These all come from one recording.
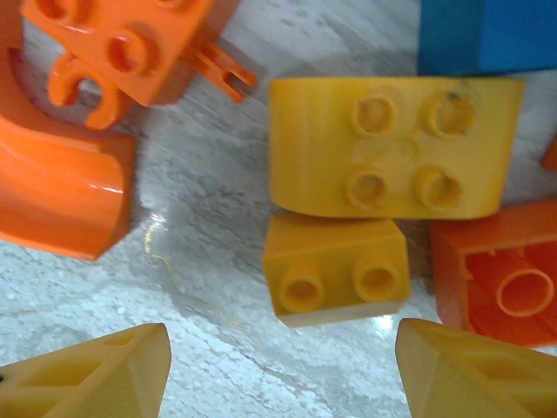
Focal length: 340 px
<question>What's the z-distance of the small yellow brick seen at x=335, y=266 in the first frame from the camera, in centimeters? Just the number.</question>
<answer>7.3</answer>
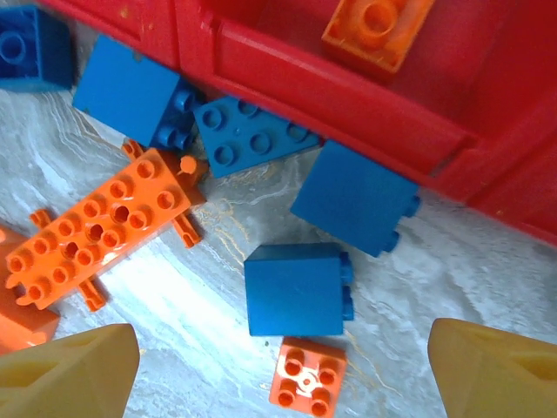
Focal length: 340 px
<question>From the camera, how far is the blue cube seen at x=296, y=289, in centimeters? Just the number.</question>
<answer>13.4</answer>
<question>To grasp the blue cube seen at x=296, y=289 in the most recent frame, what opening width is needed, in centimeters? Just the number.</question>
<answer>4.4</answer>
